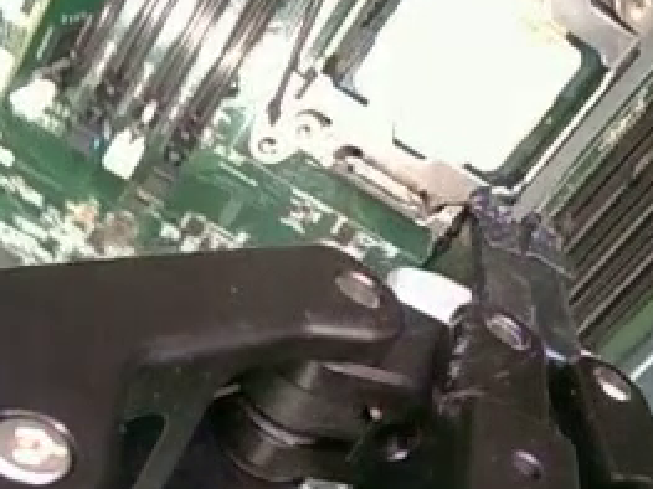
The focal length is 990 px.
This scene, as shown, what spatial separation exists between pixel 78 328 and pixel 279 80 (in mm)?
167

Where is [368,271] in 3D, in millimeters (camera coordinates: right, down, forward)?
(5, 3, 118)

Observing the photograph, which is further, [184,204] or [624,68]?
[184,204]

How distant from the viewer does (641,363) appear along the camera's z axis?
27.2 centimetres

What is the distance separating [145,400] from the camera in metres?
0.088

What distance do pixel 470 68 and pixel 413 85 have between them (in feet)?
0.046

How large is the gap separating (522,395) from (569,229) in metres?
0.156

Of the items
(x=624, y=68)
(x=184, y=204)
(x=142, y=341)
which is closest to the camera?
(x=142, y=341)

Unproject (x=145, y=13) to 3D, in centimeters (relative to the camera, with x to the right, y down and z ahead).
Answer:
(-4.2, -5.3, 23.9)

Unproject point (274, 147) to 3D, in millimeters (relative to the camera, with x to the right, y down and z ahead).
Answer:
(-13, -24, 258)

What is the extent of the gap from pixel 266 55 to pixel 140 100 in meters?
0.033

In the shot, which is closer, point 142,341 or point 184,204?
point 142,341

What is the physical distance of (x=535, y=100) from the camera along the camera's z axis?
0.771ft

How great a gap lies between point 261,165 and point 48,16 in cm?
6.8

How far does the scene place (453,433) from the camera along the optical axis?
0.093 meters

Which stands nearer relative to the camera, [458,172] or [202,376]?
[202,376]

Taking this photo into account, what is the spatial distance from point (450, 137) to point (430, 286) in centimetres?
11.6

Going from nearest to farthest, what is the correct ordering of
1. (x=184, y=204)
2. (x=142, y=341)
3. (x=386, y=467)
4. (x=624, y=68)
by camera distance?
(x=142, y=341) < (x=386, y=467) < (x=624, y=68) < (x=184, y=204)

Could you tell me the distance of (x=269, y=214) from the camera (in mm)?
268

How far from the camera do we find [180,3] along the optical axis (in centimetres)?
23.8

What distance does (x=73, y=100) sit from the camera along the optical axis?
0.820 ft

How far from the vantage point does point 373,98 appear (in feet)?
0.781

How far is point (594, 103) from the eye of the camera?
0.236m
